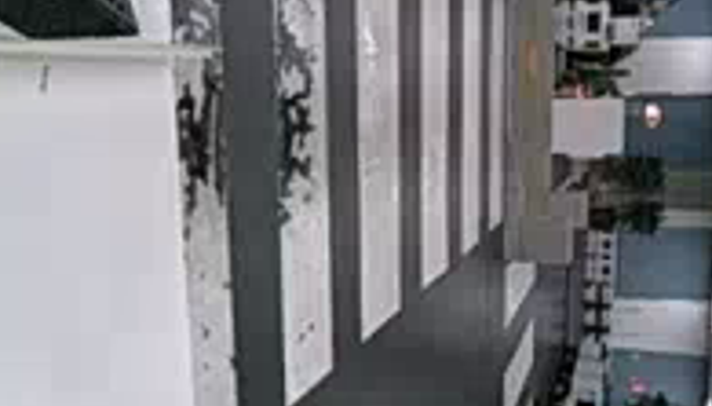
In this picture, how far from the camera is the point at [133, 159], in cm? Digits only. Answer: 57.4
does the point at [12, 338] exceed 30 centimetres in distance from the camera Answer: yep
Now find how far the point at [12, 338] is from the point at [63, 265]. [cm] Digits only. Answer: 5.7
Find the depth of the point at [659, 367]. [cm] Digits only. Answer: 1228.7
Does the point at [63, 265] lie farther from the camera than the point at [600, 272]? Answer: nope
distance from camera to the point at [418, 371], in cm? Digits only. Answer: 413.7
Find the distance between the point at [67, 177] and the camera. [cm] Digits only. Answer: 51.5
